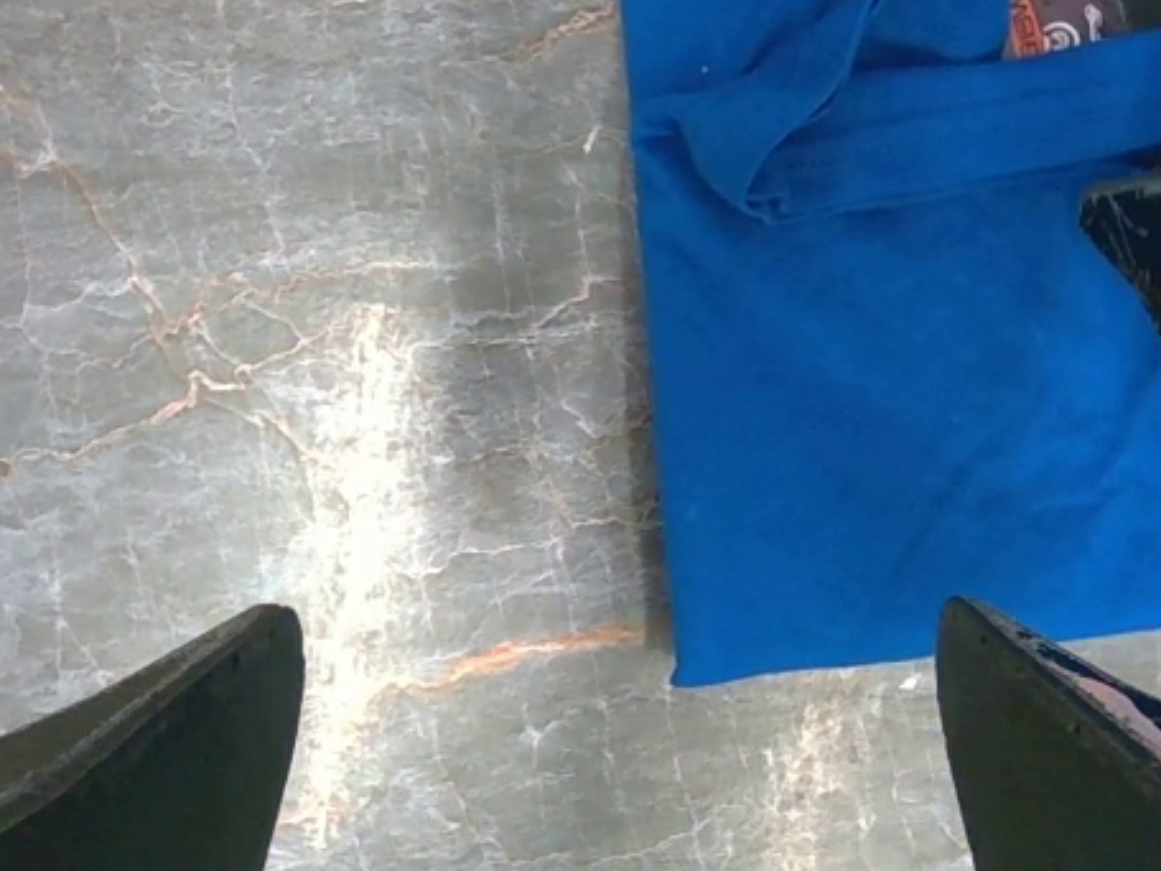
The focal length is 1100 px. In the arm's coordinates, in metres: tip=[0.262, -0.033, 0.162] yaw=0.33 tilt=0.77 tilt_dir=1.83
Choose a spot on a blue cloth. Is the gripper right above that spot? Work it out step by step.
Blue cloth: at (930, 431)
Spot straight below the gripper: (579, 487)
Offset right in the picture ≈ 0.094 m
Offset up in the picture ≈ 0.014 m
Picture right, in the arm's axes = (cos(yaw), sin(yaw)) = (cos(0.33), sin(0.33)) = (0.946, 0.324)
Picture up, in the arm's axes = (-sin(yaw), cos(yaw)) = (-0.324, 0.946)
Move = offset right × picture right + offset up × picture up = 0.094 × (0.946, 0.324) + 0.014 × (-0.324, 0.946) = (0.084, 0.044) m
New position = tip + move = (0.262, -0.033) + (0.084, 0.044) = (0.346, 0.011) m
Distance to move = √(0.084² + 0.044²) = 0.095 m
Lined up (within 0.02 m)? 0.095 ≥ 0.02, so no
